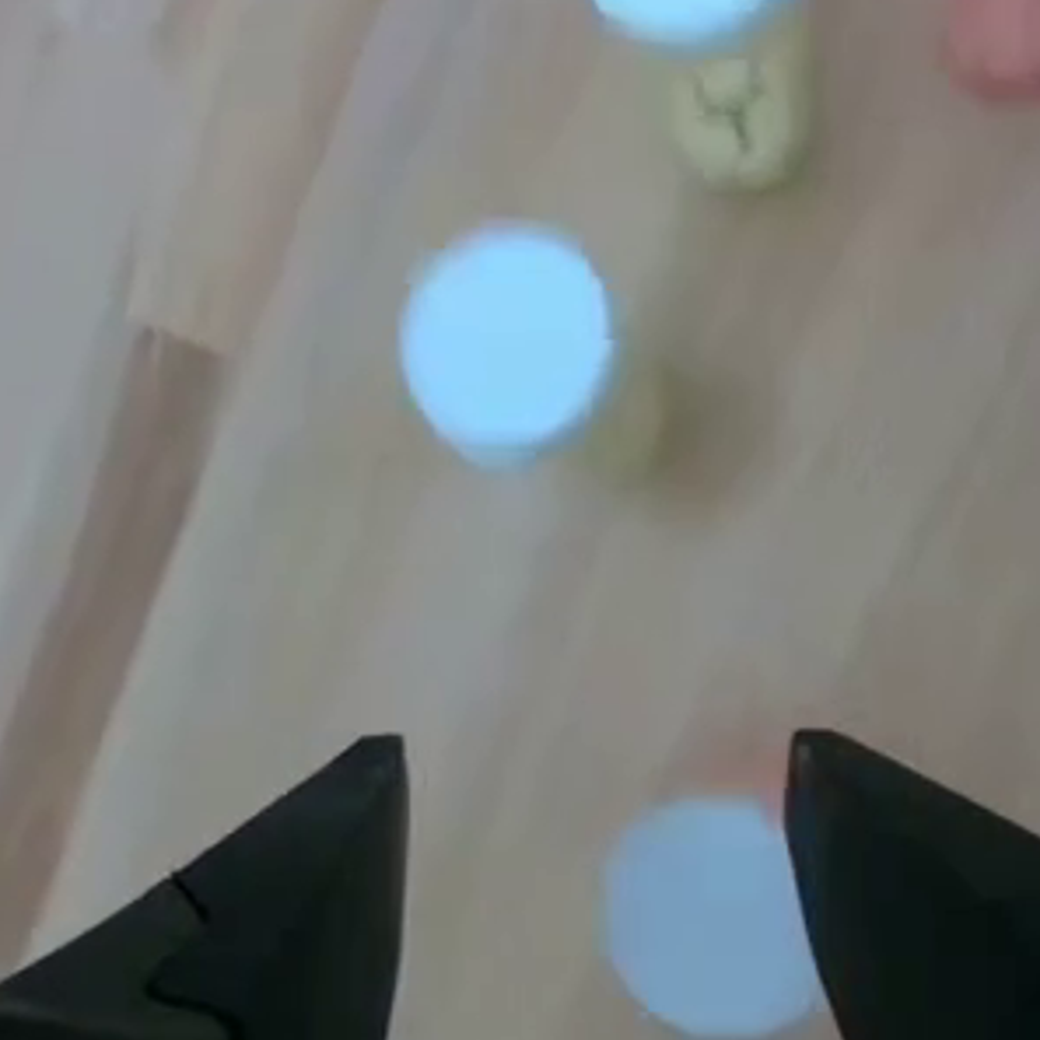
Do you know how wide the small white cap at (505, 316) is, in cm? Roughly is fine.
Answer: 3cm.
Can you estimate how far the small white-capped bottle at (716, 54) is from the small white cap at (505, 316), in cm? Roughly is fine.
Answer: 4cm.
